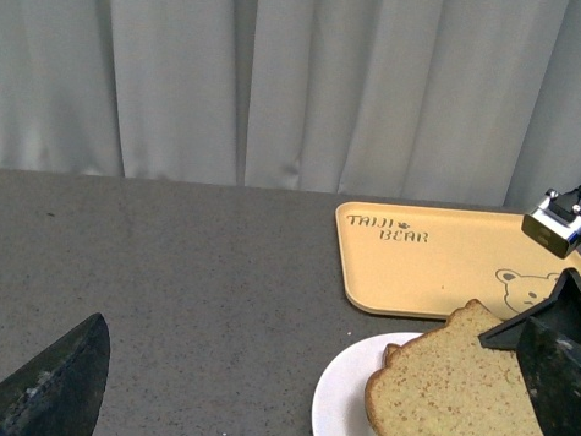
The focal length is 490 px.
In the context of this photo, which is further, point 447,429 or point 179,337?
point 179,337

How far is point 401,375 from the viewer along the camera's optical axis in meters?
0.363

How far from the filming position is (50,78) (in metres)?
0.655

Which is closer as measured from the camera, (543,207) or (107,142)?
(543,207)

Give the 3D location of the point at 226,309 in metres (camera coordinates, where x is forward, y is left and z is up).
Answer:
(0.506, 0.067, -0.096)

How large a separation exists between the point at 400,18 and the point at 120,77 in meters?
0.374

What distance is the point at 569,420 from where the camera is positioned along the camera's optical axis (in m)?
0.085

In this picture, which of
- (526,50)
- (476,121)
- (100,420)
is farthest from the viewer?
(476,121)

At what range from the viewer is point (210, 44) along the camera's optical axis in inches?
25.21

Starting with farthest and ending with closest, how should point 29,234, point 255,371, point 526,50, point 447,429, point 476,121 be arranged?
point 476,121
point 526,50
point 29,234
point 255,371
point 447,429

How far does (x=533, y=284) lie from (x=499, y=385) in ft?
0.915

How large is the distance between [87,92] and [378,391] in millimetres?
567

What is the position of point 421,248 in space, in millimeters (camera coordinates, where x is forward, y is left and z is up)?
(642, -169, -39)

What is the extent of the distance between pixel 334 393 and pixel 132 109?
1.629ft

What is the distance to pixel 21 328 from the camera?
1.495ft

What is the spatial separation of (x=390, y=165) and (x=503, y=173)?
6.73 inches

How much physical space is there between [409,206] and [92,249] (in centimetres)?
43.8

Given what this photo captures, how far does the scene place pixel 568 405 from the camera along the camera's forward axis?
8.5 cm

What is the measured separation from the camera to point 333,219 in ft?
2.266

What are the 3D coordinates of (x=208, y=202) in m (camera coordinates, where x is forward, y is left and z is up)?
(0.703, 0.119, 0.022)

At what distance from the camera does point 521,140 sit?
0.722 metres

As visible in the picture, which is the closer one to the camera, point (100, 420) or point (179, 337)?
point (100, 420)

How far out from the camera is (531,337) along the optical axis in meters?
0.097
